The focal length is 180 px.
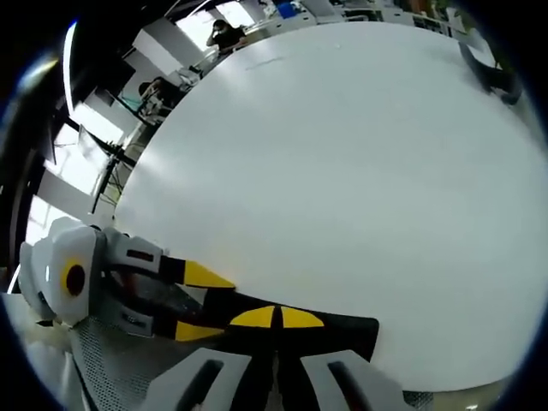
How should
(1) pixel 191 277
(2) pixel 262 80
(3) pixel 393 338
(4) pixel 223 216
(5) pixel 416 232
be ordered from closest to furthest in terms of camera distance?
(3) pixel 393 338, (5) pixel 416 232, (1) pixel 191 277, (4) pixel 223 216, (2) pixel 262 80

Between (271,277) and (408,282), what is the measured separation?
11.4 centimetres

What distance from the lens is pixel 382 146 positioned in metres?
0.15

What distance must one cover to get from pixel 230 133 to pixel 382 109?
23.3 cm

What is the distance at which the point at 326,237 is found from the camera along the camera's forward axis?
143 millimetres

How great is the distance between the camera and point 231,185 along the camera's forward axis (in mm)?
217

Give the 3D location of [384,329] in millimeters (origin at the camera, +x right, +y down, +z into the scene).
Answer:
(79, 79, 96)

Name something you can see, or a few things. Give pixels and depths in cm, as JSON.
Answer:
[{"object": "remote control", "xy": [349, 330], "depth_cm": 9.7}]

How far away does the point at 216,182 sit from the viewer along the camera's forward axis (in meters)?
0.23

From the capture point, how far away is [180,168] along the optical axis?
0.31m

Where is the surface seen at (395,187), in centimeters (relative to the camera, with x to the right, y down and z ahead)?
(10.3, -2.8, 12.9)

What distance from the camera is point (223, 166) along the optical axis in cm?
24.1

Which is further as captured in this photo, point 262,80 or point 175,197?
point 262,80

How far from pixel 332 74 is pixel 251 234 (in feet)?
0.96

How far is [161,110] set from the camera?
1.49m

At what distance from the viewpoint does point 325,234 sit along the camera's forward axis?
14.4cm

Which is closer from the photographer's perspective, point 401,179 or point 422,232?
point 422,232

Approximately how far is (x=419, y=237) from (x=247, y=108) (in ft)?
1.06
